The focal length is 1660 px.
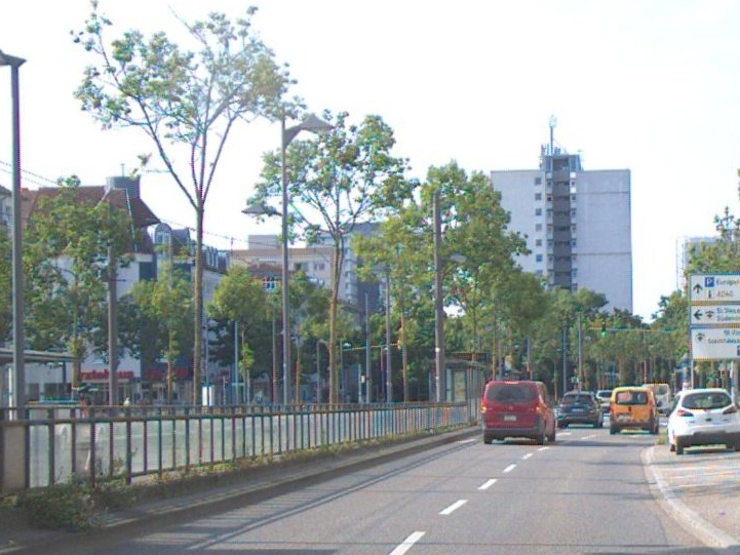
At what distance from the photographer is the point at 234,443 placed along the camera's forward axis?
1039 inches

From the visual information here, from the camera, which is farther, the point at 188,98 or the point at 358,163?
the point at 358,163

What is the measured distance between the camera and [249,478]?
2550 centimetres

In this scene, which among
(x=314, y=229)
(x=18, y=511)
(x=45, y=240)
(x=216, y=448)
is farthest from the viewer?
(x=45, y=240)

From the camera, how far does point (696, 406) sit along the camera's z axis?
39691 mm

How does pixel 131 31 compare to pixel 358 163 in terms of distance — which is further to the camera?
pixel 358 163

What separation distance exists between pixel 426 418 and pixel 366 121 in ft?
50.7

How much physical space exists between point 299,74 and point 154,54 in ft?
7.94

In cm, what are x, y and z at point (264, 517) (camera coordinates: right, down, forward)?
(-126, 275, 1996)

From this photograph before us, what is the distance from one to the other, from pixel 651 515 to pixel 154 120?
11.3m

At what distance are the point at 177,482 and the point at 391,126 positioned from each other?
58.9 ft

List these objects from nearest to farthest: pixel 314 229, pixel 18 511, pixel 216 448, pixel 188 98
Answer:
pixel 18 511 → pixel 216 448 → pixel 188 98 → pixel 314 229

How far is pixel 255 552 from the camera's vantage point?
1589 centimetres

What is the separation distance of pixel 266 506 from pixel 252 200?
36.5 feet

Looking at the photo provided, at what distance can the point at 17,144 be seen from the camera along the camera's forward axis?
59.1 ft

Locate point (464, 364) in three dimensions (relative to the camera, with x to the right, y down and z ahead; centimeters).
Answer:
(384, 336, 6718)

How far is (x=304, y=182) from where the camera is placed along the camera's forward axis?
124ft

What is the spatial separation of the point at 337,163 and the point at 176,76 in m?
9.73

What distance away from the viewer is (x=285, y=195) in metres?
32.1

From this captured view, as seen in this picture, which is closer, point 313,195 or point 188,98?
point 188,98

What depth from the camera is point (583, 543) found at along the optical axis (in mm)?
16453

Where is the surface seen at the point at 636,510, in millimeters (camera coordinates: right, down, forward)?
(3380, 2808, 20700)

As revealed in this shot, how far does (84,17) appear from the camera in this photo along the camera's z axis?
2681 cm
